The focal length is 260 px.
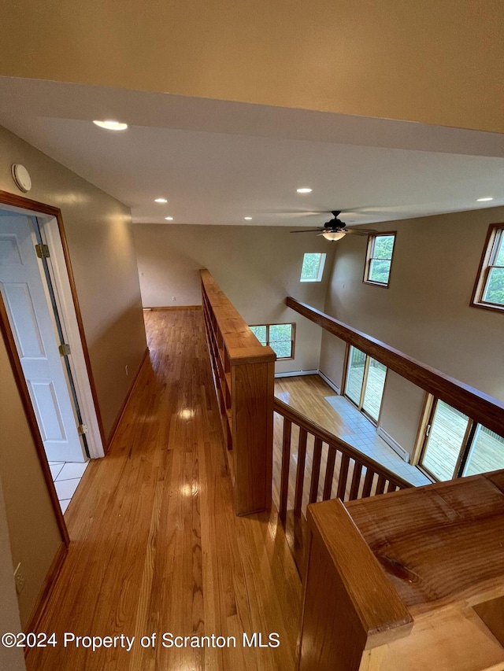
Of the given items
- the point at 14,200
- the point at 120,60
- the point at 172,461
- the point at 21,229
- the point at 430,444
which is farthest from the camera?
the point at 430,444

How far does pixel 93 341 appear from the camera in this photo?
2.13 m

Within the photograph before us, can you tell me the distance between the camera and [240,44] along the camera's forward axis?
0.66 meters

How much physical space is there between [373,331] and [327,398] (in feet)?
7.51

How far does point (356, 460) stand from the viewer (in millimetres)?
1516

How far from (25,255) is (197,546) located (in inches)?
82.4

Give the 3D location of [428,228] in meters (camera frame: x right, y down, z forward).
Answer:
(3.02, -1.83, 4.40)

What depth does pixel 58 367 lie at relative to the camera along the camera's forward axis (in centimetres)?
188

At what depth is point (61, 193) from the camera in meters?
1.73

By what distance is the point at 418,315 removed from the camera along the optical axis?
4.74 meters

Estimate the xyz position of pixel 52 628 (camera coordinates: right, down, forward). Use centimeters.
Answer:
(-93, 136, 119)

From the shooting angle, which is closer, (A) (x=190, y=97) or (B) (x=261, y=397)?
(A) (x=190, y=97)

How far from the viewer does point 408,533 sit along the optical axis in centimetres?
46

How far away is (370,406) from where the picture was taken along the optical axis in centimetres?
619

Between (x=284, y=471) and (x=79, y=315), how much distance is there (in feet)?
5.88

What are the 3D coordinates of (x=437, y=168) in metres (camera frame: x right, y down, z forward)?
(1.35, -1.22, 1.88)

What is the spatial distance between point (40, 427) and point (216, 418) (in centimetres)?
147

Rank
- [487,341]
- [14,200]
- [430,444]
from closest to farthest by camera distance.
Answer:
[14,200] < [487,341] < [430,444]

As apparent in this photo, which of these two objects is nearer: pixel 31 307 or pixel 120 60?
pixel 120 60

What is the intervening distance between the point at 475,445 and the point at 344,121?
16.0 feet

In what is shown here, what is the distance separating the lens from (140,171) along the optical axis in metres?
1.93

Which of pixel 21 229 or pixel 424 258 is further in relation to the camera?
pixel 424 258

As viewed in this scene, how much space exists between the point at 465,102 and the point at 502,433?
2.47 m
